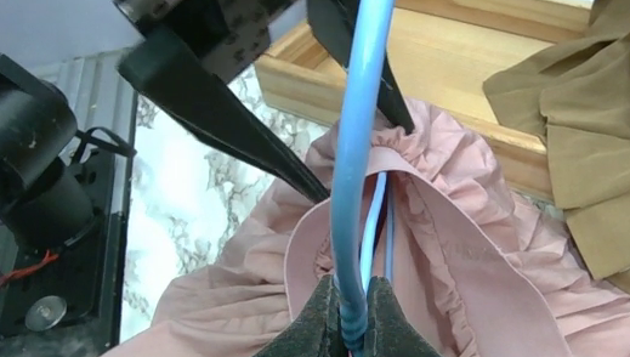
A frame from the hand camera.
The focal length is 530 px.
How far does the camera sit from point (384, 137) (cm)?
About 25.8 centimetres

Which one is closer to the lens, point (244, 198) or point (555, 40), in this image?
Point (244, 198)

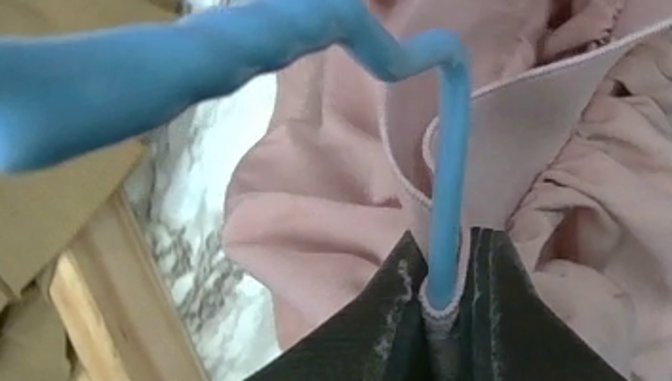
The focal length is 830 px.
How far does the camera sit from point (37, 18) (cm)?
About 33.8 centimetres

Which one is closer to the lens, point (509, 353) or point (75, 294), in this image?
Point (509, 353)

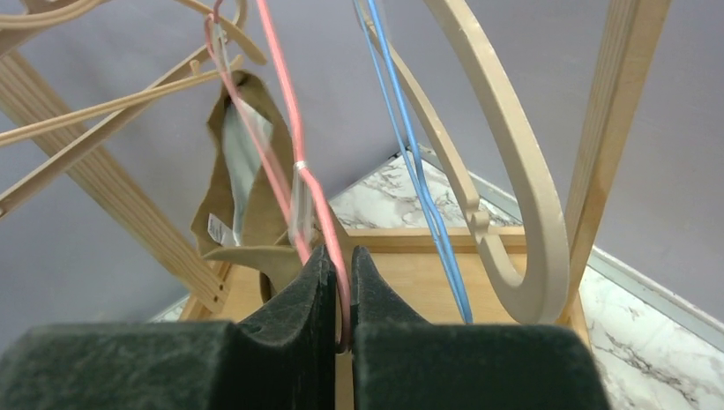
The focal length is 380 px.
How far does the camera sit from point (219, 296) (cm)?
About 63.5 centimetres

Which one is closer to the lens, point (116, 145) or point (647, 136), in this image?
Point (647, 136)

